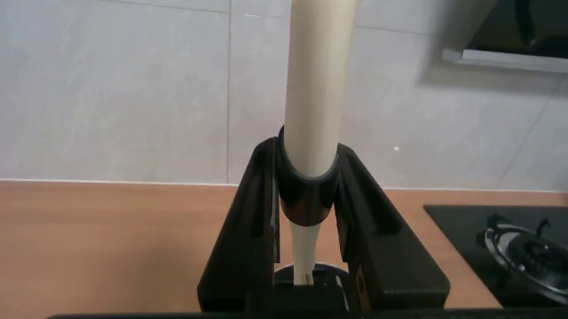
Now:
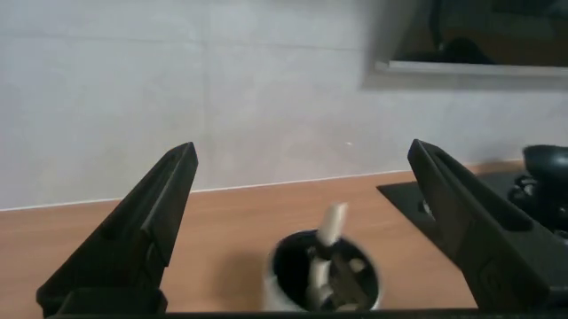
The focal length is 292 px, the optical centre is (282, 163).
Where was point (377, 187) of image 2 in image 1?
[424, 206]
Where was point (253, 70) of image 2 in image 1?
[284, 49]
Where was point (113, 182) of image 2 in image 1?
[121, 165]
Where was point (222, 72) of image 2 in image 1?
[246, 49]
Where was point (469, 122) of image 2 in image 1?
[562, 139]
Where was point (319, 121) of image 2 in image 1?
[360, 119]
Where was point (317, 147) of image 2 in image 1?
[355, 150]
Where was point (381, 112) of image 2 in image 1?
[441, 116]
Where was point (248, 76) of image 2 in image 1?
[278, 57]
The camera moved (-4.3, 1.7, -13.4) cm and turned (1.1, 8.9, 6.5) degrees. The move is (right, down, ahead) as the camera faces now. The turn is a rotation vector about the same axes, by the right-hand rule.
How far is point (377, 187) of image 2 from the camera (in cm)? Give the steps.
Same point in image 1: (424, 206)
Lens distortion: small
Without the rotation = (424, 206) rotated by (-1.1, -8.9, -6.5) degrees = (376, 196)
Parallax in y = 196 − 187 = 9 px, too small to triangulate
Depth ≈ 98.7 cm
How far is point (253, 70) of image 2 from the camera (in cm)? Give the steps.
Same point in image 1: (284, 49)
Lens distortion: small
Without the rotation = (284, 49) rotated by (-1.1, -8.9, -6.5) degrees = (226, 57)
Parallax in x = 226 − 253 = -27 px
Pixels from centre = 226 − 282 = -56 px
Depth = (focal length × move right − pixels from centre × move ahead) ÷ parallax = (292 × (-4.3) − (-56) × (-13.4)) ÷ (-27) = (-1255.6 − 750.4) ÷ (-27) = -2006 ÷ (-27) = 74.3 cm
